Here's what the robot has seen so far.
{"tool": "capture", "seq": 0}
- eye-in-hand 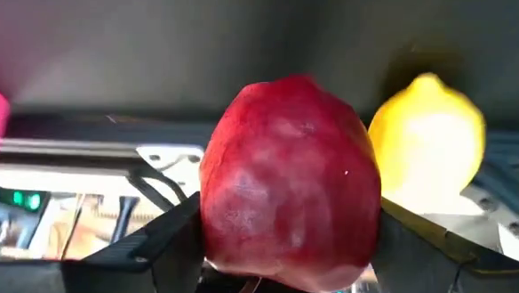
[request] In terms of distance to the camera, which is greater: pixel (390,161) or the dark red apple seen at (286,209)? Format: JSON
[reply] {"estimate": "pixel (390,161)"}
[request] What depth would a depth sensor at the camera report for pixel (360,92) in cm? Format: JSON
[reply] {"estimate_cm": 16.4}
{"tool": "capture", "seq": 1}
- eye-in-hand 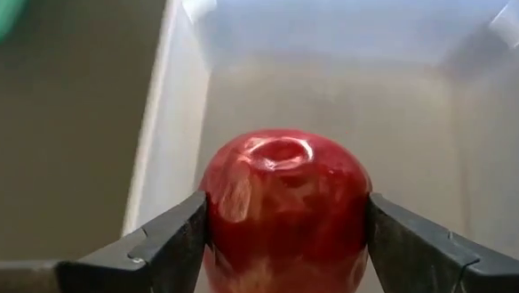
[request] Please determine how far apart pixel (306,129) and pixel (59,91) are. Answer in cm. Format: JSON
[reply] {"estimate_cm": 17.2}
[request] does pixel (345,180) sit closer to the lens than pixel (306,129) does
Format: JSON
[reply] {"estimate": true}
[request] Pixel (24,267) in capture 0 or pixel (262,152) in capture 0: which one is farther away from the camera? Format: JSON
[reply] {"estimate": "pixel (262,152) in capture 0"}
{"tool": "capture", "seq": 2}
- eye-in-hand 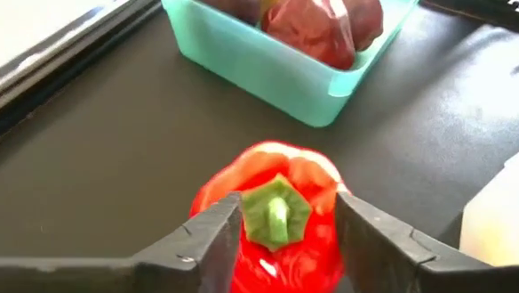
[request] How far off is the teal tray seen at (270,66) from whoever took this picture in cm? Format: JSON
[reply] {"estimate_cm": 22.3}
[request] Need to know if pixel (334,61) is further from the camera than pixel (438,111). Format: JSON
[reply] {"estimate": false}
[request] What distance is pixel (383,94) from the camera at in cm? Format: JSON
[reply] {"estimate_cm": 27.4}
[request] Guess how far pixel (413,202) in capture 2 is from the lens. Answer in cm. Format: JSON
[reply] {"estimate_cm": 20.8}
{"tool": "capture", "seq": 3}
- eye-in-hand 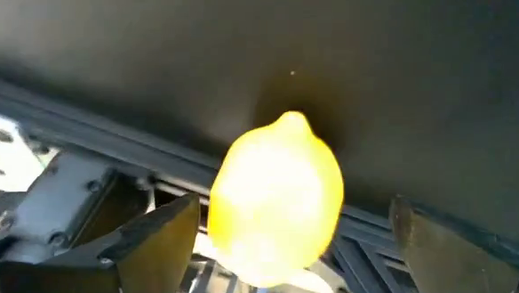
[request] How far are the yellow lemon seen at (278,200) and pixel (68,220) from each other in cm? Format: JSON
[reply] {"estimate_cm": 8.8}
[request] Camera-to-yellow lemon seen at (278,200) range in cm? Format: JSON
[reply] {"estimate_cm": 10.3}
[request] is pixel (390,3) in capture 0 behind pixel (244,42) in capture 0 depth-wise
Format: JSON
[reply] {"estimate": false}
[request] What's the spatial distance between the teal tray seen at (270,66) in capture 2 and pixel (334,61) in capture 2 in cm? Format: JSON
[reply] {"estimate_cm": 5.3}
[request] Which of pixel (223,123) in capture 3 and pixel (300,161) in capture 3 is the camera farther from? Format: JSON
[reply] {"estimate": "pixel (223,123) in capture 3"}
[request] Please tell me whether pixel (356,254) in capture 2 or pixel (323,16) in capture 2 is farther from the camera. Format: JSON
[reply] {"estimate": "pixel (323,16) in capture 2"}
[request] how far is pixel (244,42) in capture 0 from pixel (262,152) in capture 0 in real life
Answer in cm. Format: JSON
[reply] {"estimate_cm": 7.6}
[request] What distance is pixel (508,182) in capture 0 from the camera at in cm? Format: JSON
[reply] {"estimate_cm": 16.4}
